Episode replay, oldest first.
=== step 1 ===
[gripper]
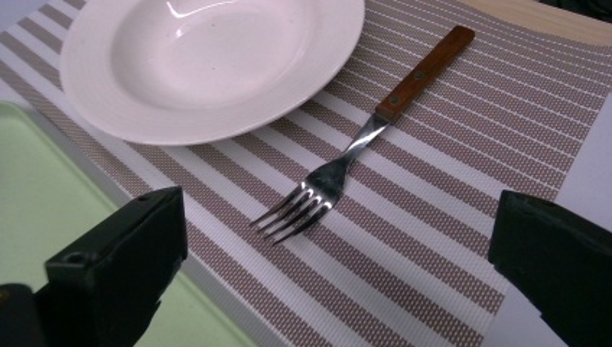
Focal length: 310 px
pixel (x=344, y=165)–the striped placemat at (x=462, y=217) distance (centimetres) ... 7.2
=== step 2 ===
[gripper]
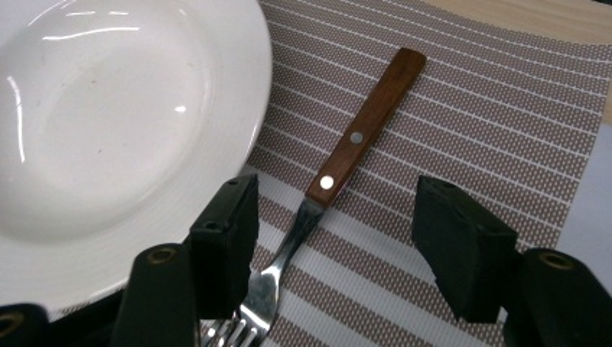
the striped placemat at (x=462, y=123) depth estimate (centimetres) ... 16.6
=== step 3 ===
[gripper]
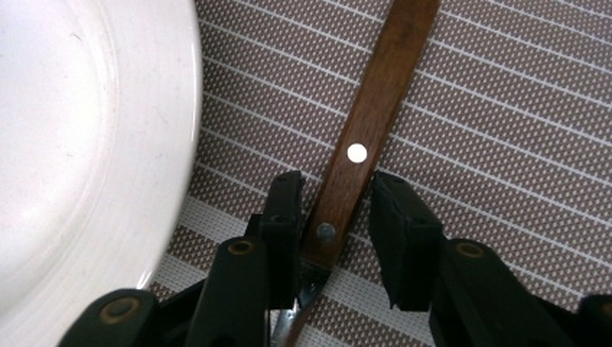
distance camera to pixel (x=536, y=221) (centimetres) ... 11.1
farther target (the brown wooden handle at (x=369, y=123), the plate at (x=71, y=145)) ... plate
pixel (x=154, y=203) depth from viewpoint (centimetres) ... 8.8
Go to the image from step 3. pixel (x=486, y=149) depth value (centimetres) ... 11.4
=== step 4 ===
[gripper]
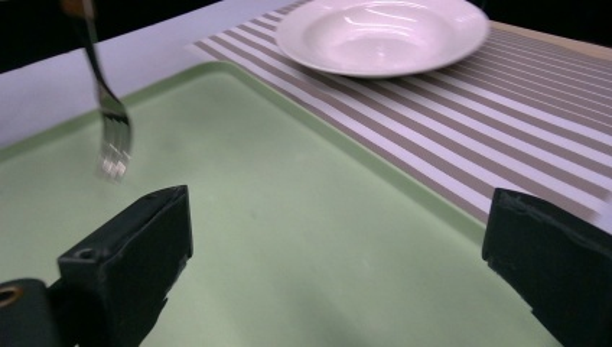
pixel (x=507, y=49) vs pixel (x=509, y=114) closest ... pixel (x=509, y=114)
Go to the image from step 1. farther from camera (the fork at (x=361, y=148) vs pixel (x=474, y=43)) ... pixel (x=474, y=43)
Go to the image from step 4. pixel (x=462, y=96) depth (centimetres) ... 28.1
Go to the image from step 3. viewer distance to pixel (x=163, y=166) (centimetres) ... 8.9
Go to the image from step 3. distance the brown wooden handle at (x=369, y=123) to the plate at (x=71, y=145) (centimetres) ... 11.2
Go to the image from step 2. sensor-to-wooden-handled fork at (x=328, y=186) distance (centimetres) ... 15.4
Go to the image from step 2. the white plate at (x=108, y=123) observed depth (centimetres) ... 19.2
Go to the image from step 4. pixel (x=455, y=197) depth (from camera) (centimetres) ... 20.8
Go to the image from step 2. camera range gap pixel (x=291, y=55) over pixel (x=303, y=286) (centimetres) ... 4.2
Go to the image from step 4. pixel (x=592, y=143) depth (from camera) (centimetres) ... 22.7
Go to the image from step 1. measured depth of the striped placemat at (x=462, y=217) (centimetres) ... 17.2
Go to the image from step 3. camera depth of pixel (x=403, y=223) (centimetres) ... 6.9
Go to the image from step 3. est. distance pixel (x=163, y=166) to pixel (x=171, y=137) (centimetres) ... 0.8
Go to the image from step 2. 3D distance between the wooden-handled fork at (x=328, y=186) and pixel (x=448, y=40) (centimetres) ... 12.1
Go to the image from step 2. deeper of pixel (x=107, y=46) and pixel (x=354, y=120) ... pixel (x=107, y=46)
